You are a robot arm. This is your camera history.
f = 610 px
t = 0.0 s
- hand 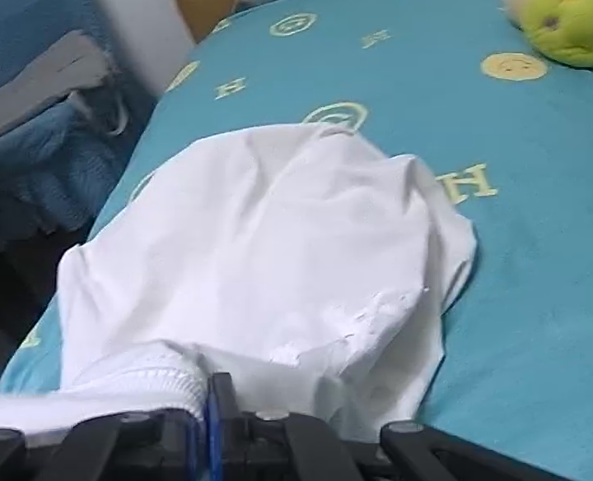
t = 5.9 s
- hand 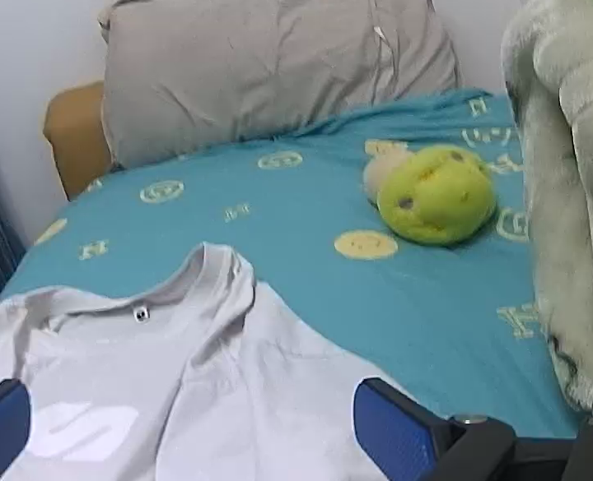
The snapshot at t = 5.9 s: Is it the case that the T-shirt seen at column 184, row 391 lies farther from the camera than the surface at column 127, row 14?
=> no
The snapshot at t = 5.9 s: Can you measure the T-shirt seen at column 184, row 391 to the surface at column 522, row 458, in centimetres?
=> around 37.9 cm
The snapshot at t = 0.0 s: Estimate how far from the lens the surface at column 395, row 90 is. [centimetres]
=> around 63.0 cm
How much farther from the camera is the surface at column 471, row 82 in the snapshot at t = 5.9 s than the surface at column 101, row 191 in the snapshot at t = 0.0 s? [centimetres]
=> 29.1 cm
